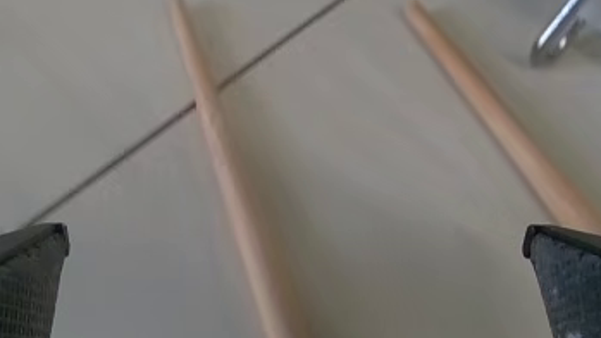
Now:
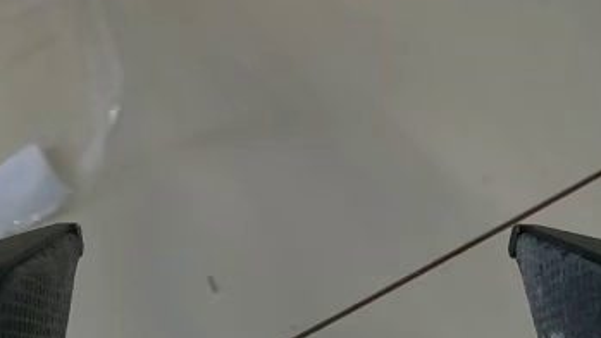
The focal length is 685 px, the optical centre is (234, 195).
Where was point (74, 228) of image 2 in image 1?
on the gripper
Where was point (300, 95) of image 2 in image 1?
out of view
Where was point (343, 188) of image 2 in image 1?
[48, 85]
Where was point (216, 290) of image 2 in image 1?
out of view
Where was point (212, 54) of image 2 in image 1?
out of view
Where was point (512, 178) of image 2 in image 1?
[227, 40]
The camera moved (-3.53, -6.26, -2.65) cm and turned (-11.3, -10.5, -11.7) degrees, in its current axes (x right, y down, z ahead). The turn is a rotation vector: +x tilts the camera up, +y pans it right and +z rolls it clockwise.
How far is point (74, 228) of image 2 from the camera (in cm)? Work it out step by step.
Same point in image 1: it moves with the camera, so can't triangulate
Estimated depth ~ 10.2 cm
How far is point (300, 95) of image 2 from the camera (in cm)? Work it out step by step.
Same point in image 1: out of view, so can't triangulate
Estimated depth ~ 20.0 cm
